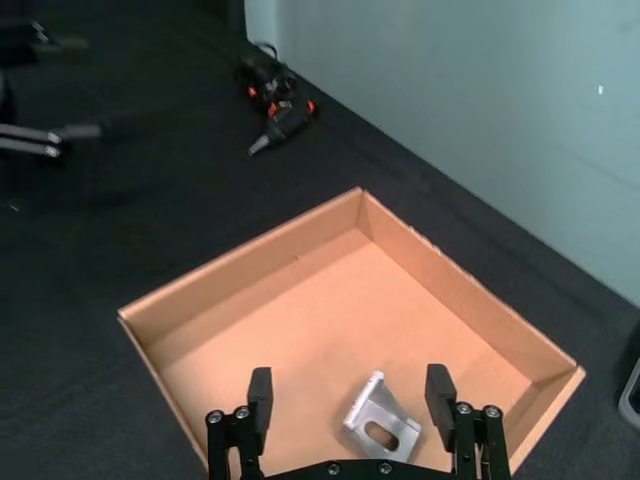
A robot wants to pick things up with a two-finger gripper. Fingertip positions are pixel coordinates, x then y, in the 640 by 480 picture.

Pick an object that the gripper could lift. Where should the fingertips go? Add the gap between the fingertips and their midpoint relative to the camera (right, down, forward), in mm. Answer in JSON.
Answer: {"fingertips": [[243, 105], [309, 95]], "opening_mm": 81, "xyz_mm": [-48, -162, 453]}

